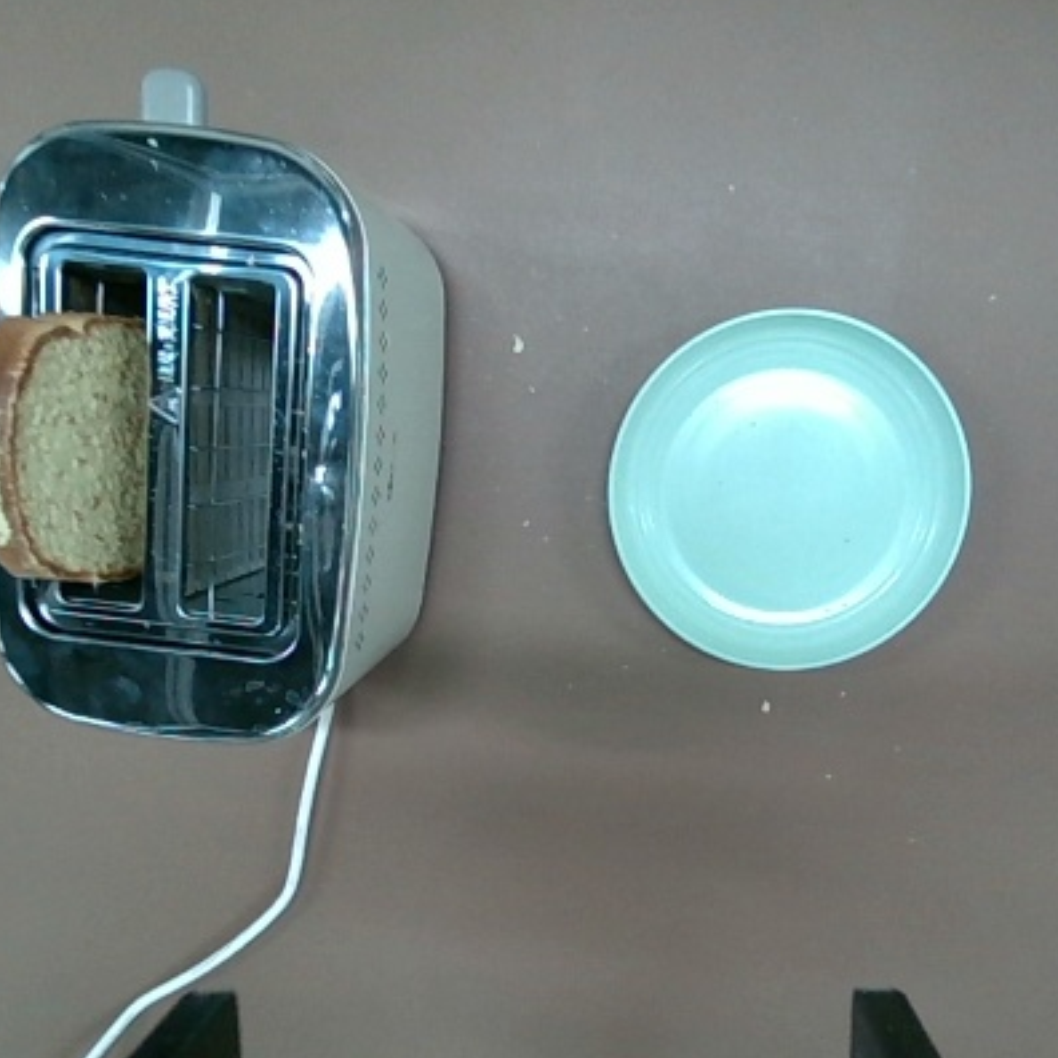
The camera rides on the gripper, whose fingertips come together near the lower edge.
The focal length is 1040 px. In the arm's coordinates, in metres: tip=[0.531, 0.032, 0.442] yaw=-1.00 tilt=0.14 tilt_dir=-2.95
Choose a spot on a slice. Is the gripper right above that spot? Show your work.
Slice: at (62, 380)
Where the gripper would land: (636, 566)
Offset right in the picture ≈ -0.211 m
Offset up in the picture ≈ 0.105 m
Picture right, in the arm's axes = (cos(yaw), sin(yaw)) = (cos(-1.00), sin(-1.00)) = (0.540, -0.841)
Picture up, in the arm's axes = (-sin(yaw), cos(yaw)) = (0.841, 0.540)
Move = offset right × picture right + offset up × picture up = -0.211 × (0.540, -0.841) + 0.105 × (0.841, 0.540) = (-0.026, 0.234) m
Target = tip + move = (0.531, 0.032) + (-0.026, 0.234) = (0.505, 0.266) m
Length of the move = √((-0.026)² + 0.234²) = 0.235 m
Lined up (within 0.02 m)? 0.235 ≥ 0.02, so no
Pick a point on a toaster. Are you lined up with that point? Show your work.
Toaster: at (289, 303)
Where the gripper would land: (636, 566)
Offset right in the picture ≈ -0.130 m
Offset up in the picture ≈ 0.133 m
Picture right, in the arm's axes = (cos(yaw), sin(yaw)) = (cos(-1.00), sin(-1.00)) = (0.540, -0.841)
Picture up, in the arm's axes = (-sin(yaw), cos(yaw)) = (0.841, 0.540)
Move = offset right × picture right + offset up × picture up = -0.130 × (0.540, -0.841) + 0.133 × (0.841, 0.540) = (0.042, 0.181) m
Target = tip + move = (0.531, 0.032) + (0.042, 0.181) = (0.573, 0.213) m
Length of the move = √(0.042² + 0.181²) = 0.186 m
Lined up (within 0.02 m)? 0.186 ≥ 0.02, so no
